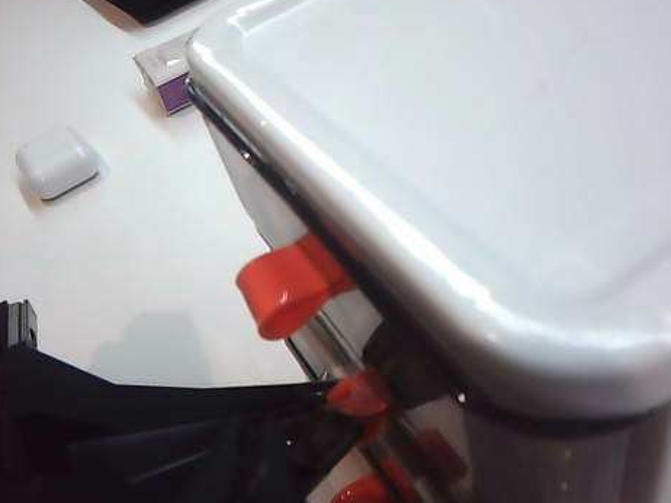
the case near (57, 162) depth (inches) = 15.9
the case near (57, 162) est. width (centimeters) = 4.6
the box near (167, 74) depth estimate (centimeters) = 43.9
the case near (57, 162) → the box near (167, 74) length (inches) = 3.6
